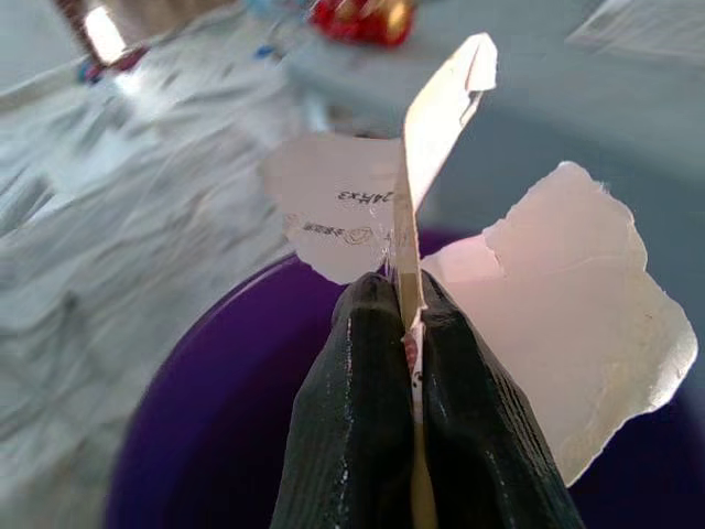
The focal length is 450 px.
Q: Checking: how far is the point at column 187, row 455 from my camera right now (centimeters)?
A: 27
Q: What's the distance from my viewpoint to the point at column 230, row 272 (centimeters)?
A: 111
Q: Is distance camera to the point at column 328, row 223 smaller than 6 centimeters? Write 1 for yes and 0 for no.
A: 0
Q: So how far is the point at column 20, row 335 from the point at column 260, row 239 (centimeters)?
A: 63
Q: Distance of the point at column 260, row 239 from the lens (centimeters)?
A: 117
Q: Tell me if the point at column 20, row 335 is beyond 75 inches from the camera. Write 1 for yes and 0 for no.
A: 0
